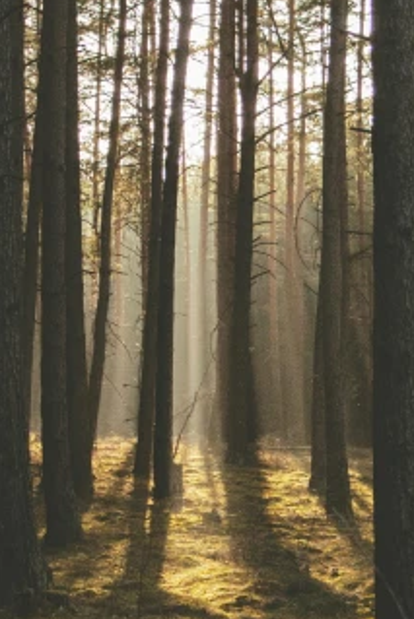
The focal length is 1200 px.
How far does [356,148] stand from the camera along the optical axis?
2988 centimetres

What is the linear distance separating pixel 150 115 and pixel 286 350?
1268 cm

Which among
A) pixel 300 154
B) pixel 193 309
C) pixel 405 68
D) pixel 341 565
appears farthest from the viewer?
pixel 193 309

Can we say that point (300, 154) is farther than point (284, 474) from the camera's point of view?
Yes

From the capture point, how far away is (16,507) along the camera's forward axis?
8527mm

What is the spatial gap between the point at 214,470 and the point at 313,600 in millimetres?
9089

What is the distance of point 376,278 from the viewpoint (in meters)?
7.42

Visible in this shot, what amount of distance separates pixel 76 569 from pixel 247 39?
1045 cm

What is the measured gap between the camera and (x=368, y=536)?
12701 millimetres

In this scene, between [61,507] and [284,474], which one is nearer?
[61,507]

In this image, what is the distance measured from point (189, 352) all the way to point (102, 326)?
108 feet

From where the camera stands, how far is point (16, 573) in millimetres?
8532

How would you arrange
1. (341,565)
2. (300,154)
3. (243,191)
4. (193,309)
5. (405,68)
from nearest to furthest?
1. (405,68)
2. (341,565)
3. (243,191)
4. (300,154)
5. (193,309)

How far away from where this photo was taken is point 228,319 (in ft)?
65.6

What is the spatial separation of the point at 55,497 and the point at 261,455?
975cm

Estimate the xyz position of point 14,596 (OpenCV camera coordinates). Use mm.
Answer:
(-1352, 2026, 8472)

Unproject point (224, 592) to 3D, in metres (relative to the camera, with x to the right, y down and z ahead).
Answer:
(0.14, 2.33, 9.81)

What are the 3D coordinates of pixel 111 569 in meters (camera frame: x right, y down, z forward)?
(-0.85, 2.33, 10.73)

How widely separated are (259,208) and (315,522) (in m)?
28.1

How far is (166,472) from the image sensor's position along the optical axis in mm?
14878

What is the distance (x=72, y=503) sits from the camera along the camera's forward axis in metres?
11.9

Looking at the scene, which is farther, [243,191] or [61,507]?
[243,191]

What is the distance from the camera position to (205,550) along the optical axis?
1189 centimetres
